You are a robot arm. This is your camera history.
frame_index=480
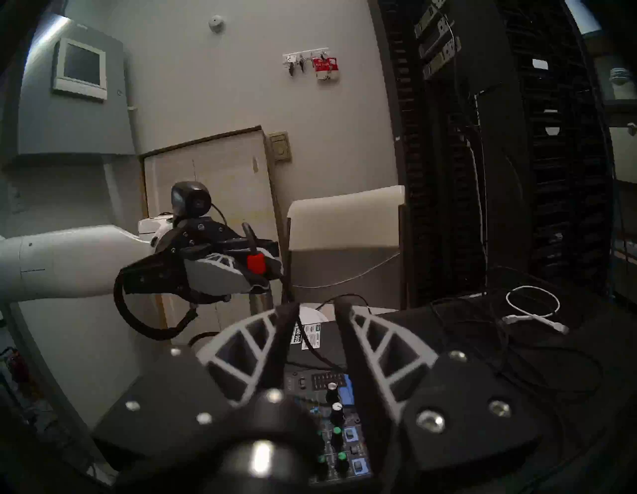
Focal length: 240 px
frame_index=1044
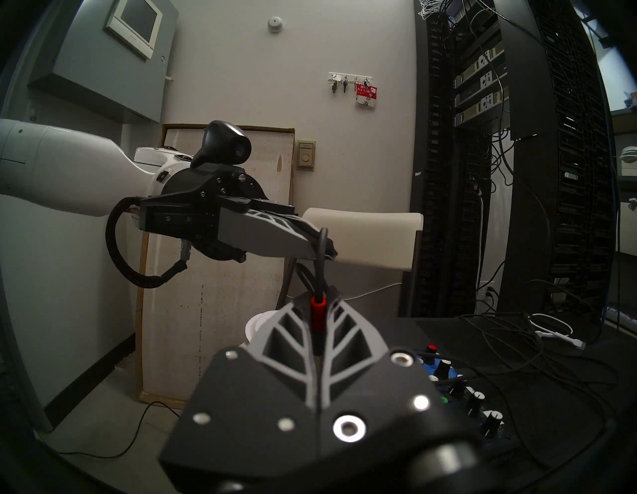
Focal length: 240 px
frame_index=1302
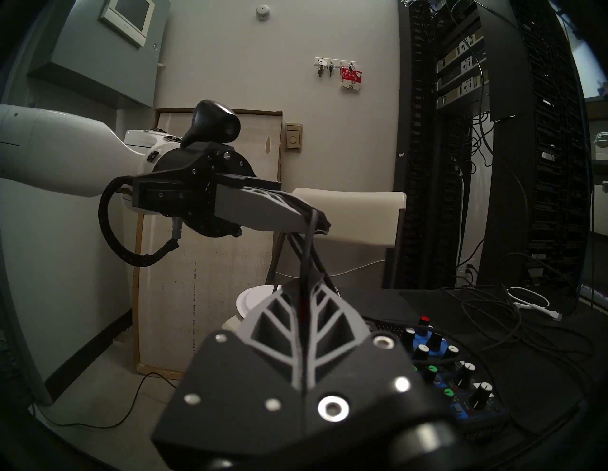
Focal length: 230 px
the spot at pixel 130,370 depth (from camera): 90.6 centimeters
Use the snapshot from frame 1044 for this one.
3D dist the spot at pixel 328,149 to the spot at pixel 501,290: 91.3 centimeters
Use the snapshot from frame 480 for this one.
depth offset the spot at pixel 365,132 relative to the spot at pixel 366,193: 20.5 centimeters
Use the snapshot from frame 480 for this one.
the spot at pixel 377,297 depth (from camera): 128.3 centimeters
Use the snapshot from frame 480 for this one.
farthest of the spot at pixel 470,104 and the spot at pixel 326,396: The spot at pixel 470,104
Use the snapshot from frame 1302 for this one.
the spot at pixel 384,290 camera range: 41.9 centimeters
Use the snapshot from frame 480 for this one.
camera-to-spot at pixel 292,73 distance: 103.5 centimeters
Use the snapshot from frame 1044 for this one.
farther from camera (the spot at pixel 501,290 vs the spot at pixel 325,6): The spot at pixel 325,6
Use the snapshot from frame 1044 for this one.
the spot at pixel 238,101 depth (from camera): 108.9 centimeters
